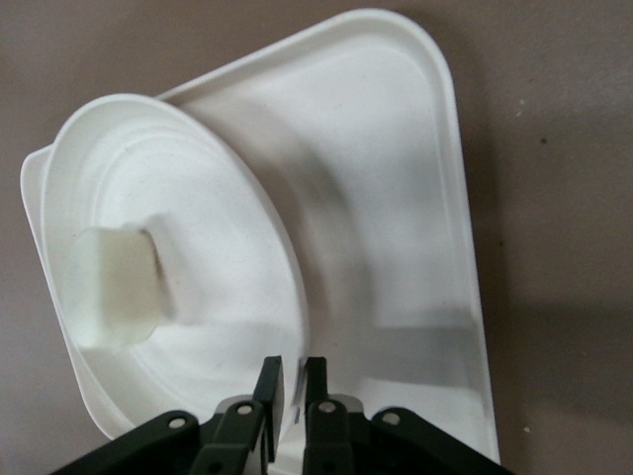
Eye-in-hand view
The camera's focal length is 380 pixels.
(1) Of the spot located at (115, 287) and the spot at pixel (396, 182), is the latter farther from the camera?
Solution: no
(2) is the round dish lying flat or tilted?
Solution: it looks tilted, with one side raised near the gripper.
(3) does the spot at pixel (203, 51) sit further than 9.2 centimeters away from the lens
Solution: yes
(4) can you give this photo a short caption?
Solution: gripper at the rim of a round dish
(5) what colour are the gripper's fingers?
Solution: the gripper's fingers are black.
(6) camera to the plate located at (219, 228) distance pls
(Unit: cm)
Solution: Depth: 18.0 centimeters.
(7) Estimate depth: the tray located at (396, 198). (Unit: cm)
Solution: I'd estimate 14.7 centimeters.
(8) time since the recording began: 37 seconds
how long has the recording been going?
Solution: 37 seconds
